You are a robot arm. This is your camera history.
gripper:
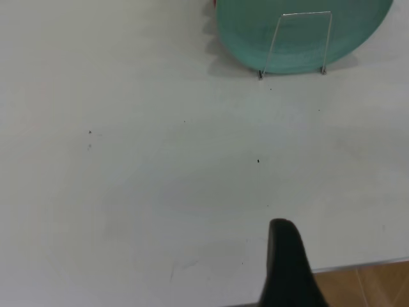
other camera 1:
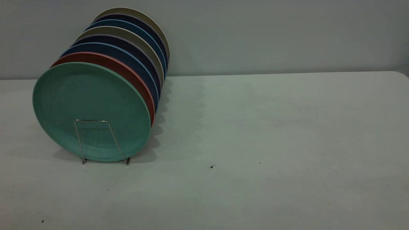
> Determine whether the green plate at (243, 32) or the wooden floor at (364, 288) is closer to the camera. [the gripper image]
The wooden floor.
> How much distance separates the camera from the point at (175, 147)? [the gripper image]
0.483 m.
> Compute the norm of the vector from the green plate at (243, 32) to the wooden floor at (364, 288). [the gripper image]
0.323 m.
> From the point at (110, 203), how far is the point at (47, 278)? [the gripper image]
0.102 m.
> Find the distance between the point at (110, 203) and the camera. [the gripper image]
0.454 m.
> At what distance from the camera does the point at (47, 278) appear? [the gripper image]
0.419 m.
